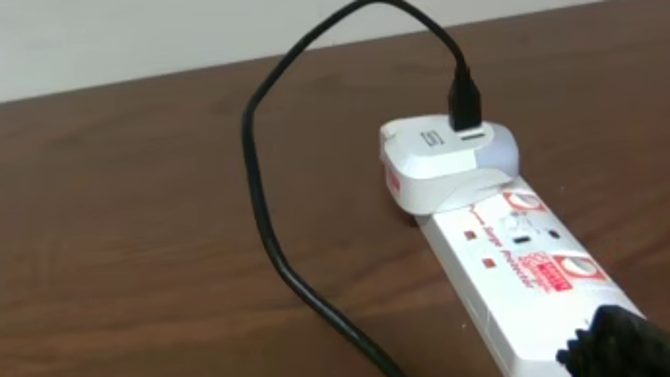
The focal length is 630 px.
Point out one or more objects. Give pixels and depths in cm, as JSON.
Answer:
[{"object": "white adapter", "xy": [439, 154], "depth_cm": 35.3}]

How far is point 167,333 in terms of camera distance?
1.088 feet

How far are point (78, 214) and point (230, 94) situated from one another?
0.190 m

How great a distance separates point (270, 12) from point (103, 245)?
12.06 inches

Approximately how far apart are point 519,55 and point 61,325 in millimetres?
439

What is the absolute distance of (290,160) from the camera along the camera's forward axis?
461mm

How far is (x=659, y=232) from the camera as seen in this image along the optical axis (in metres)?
0.381

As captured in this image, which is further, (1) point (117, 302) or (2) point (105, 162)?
(2) point (105, 162)

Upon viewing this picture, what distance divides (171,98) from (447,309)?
0.336 meters

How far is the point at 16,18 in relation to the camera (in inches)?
21.50

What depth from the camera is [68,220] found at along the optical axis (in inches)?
16.46

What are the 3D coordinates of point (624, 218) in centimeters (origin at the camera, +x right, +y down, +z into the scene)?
(16.5, 1.6, 39.2)

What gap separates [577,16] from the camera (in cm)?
64.4

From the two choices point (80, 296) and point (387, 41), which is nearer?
point (80, 296)

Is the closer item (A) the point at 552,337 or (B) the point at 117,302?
(A) the point at 552,337

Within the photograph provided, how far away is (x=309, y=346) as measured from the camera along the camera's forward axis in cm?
32.0

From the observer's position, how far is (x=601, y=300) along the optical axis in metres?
0.306

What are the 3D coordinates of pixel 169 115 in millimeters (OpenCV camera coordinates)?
(-143, -63, 531)
